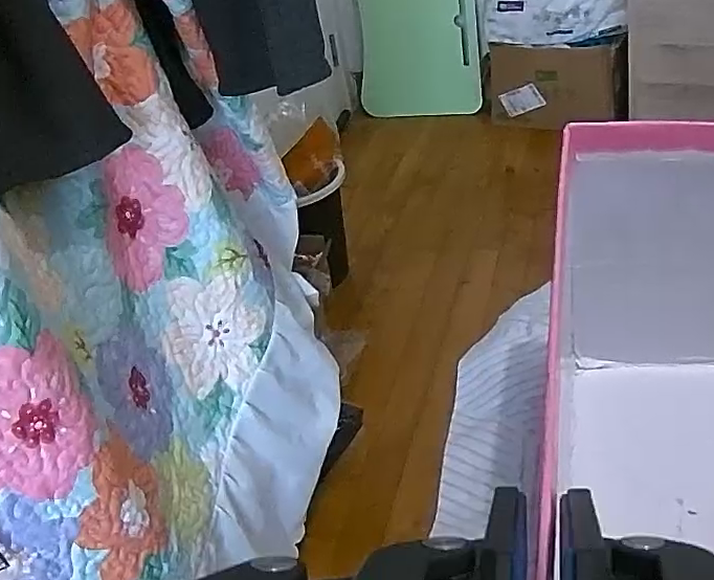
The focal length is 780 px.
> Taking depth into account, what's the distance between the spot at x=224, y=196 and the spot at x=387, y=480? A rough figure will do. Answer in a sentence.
The vector from the spot at x=224, y=196 to the spot at x=387, y=480 has a length of 52 centimetres.
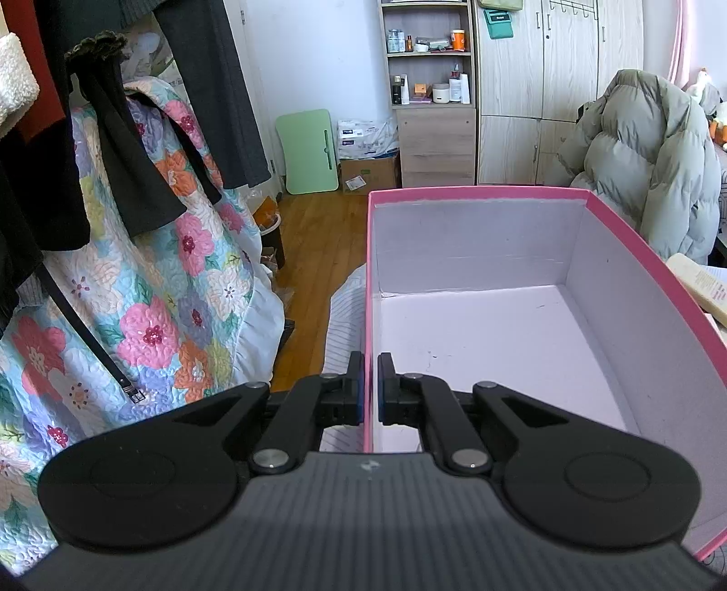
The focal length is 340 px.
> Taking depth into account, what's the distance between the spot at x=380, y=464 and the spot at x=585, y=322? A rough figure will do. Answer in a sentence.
The vector from the spot at x=380, y=464 to the spot at x=585, y=322 has a length of 30 centimetres.
